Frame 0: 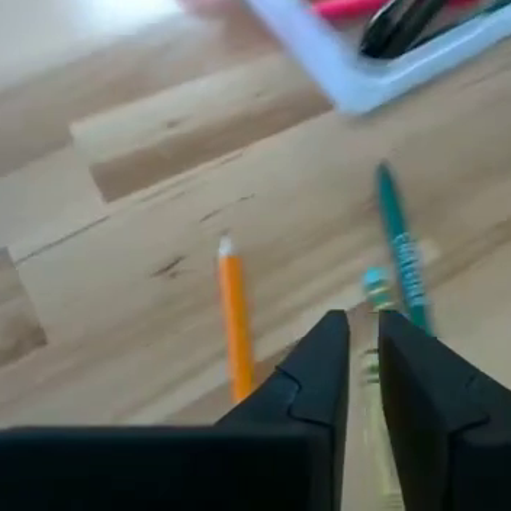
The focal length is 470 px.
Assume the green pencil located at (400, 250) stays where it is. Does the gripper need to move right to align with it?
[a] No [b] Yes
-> [b]
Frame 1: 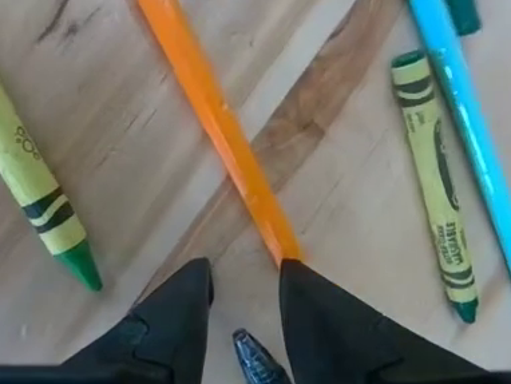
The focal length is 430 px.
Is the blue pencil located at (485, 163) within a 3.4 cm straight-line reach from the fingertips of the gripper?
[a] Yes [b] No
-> [b]
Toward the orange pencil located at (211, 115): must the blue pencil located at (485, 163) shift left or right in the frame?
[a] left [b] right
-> [a]
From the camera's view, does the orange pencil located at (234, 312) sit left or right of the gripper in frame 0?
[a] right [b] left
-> [b]
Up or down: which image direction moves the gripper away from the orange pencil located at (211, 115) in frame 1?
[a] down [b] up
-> [a]
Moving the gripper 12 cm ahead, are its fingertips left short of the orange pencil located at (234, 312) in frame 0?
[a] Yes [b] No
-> [b]
